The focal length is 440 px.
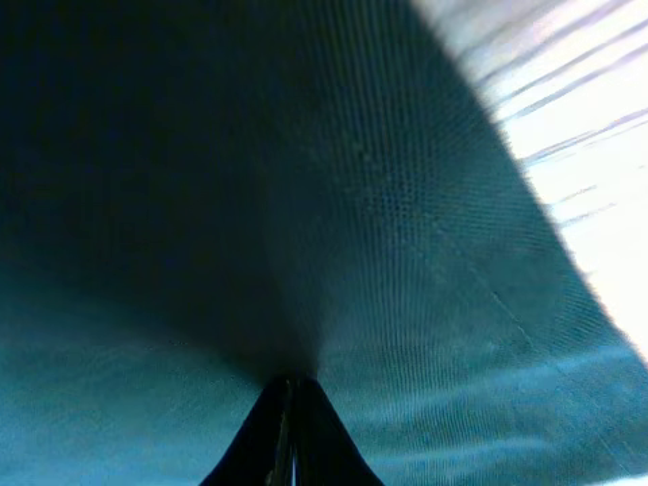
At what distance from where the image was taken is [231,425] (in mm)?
102

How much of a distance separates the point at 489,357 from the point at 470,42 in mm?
67

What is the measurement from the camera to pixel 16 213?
59mm

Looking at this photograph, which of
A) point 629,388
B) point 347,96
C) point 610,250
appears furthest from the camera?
point 629,388

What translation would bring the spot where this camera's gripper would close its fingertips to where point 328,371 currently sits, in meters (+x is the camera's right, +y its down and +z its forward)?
(0.008, -0.008, -0.004)

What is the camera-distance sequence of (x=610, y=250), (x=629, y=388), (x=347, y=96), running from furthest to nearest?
(x=629, y=388), (x=610, y=250), (x=347, y=96)

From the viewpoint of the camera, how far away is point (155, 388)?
88 mm

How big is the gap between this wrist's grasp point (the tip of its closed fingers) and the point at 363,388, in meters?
0.016

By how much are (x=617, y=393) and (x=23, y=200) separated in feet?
0.437

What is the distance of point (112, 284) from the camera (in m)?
0.069

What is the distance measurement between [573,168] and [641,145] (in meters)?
0.011

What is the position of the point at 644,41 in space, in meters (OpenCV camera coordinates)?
(0.038, -0.024, 0.055)

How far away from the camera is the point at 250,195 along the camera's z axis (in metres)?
0.061

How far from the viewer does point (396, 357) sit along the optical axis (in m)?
0.090

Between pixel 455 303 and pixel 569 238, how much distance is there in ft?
0.070

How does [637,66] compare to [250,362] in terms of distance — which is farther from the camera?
[250,362]

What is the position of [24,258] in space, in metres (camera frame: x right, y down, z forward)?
(-0.046, 0.002, 0.063)

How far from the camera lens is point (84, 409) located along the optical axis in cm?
9.0

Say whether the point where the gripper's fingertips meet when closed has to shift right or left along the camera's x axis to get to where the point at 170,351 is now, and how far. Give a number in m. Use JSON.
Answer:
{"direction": "left", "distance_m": 0.022}

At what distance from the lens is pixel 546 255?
77 millimetres

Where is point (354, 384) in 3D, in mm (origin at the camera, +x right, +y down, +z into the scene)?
(6, 30, 95)

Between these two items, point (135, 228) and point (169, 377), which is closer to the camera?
point (135, 228)

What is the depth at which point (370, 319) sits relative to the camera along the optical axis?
0.081m

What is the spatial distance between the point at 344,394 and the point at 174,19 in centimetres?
8.0

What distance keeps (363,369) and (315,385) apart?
0.012m

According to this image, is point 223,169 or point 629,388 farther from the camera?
point 629,388
